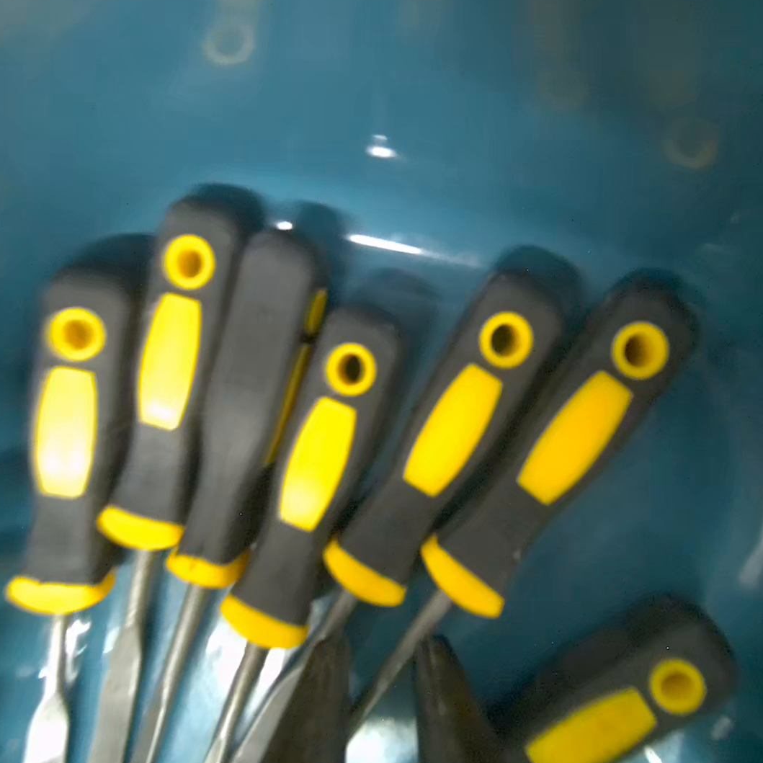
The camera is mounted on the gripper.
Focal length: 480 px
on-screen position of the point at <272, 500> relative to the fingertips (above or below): Above
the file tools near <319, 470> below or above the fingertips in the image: Above
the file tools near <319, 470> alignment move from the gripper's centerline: Left: 1 cm, up: 4 cm
